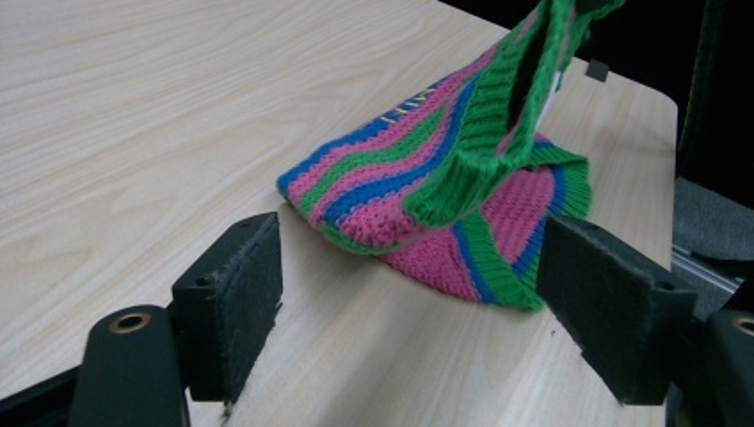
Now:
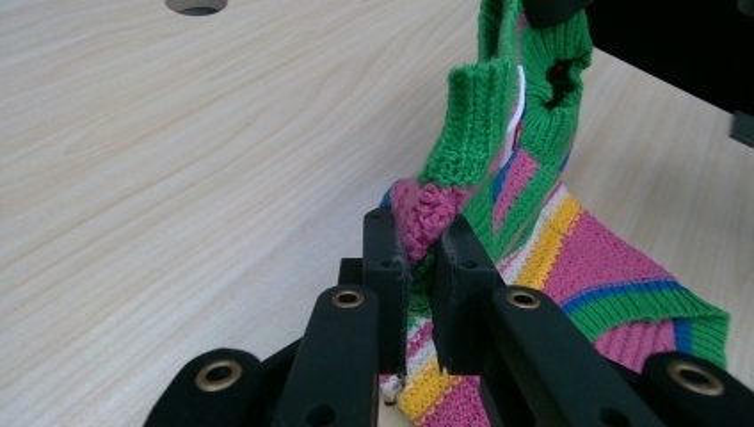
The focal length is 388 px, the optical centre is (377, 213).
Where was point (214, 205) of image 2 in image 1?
[115, 92]
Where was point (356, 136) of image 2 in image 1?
[256, 57]
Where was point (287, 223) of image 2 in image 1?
[183, 106]
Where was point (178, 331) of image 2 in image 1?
[67, 169]
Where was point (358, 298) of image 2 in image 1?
on the gripper
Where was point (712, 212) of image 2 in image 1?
[562, 118]
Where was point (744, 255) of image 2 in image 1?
[585, 144]
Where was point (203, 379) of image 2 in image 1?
on the gripper
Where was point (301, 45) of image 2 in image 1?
[213, 0]
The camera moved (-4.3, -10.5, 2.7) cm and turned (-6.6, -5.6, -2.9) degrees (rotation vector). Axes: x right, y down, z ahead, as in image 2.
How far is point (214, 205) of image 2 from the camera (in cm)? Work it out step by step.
Match in image 1: (115, 92)
Lens distortion: small
With the camera's turn undone = (115, 92) rotated by (6.6, 5.6, 2.9) degrees = (164, 38)
Shift in y = 38 - 205 = -167 px
Pixels from centre = 38 - 213 = -175 px
Depth = (focal length * move down - pixels from centre * move ahead) / shift = (388 * (-10.5) - (-175) * 2.7) / (-167) = (-4074 - (-472.5)) / (-167) = -3601.5 / (-167) = 21.6 cm
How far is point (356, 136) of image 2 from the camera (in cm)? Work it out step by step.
Match in image 1: (256, 57)
Lens distortion: small
With the camera's turn undone = (256, 57) rotated by (6.6, 5.6, 2.9) degrees = (300, 2)
Shift in y = 2 - 136 = -134 px
Pixels from centre = 2 - 213 = -211 px
Depth = (focal length * move down - pixels from centre * move ahead) / shift = (388 * (-10.5) - (-211) * 2.7) / (-134) = (-4074 - (-569.7)) / (-134) = -3504.3 / (-134) = 26.2 cm
